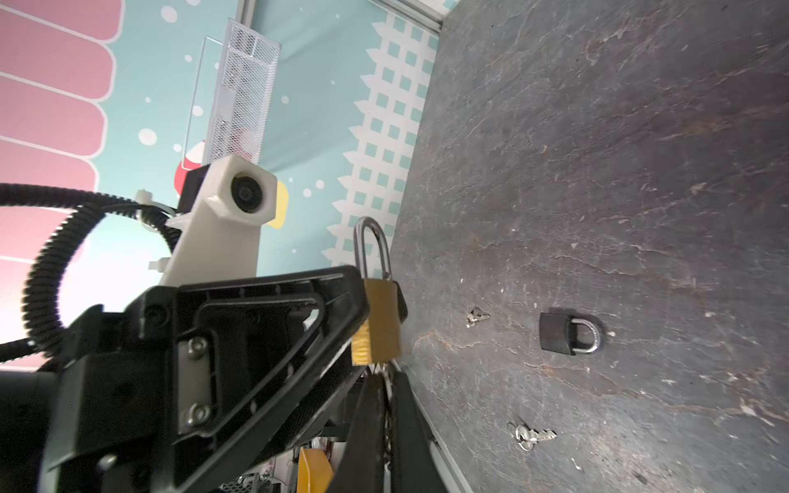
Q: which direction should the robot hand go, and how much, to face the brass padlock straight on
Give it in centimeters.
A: I'd say 0.3 centimetres left and 2.2 centimetres up.
